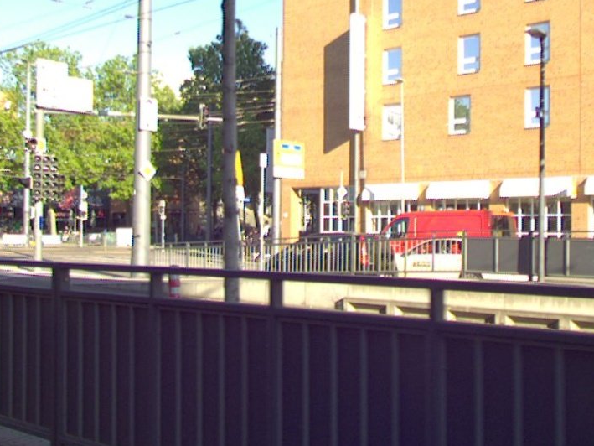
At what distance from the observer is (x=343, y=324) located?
1278cm

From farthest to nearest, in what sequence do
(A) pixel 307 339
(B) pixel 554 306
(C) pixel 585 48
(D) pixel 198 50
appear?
(D) pixel 198 50, (C) pixel 585 48, (B) pixel 554 306, (A) pixel 307 339

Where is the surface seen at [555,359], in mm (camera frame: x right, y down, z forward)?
(2867, 1460, 9371)

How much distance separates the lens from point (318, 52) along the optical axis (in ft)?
149

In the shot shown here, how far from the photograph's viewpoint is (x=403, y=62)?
4154cm

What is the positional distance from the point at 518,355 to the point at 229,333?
398 cm

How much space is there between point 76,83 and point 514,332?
20356 mm

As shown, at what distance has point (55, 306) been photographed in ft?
51.2

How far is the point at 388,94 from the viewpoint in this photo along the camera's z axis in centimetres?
4220

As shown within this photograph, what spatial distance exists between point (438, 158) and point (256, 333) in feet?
98.4

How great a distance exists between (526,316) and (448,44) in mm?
29412

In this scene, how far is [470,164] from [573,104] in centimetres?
537

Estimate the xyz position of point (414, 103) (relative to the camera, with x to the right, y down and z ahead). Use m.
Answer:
(5.72, -5.69, 41.09)

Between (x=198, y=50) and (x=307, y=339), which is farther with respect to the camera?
(x=198, y=50)

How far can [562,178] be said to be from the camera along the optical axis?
36124 millimetres

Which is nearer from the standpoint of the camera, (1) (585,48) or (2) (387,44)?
(1) (585,48)

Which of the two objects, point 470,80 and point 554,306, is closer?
point 554,306

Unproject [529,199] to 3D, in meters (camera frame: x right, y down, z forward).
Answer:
(10.19, -1.04, 37.12)

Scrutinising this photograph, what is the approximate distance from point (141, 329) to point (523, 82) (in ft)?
95.6

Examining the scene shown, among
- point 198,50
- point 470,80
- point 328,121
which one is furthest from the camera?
point 198,50

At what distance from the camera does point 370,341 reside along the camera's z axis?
10616mm

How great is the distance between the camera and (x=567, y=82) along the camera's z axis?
36.1 metres

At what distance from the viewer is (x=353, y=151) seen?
43823mm
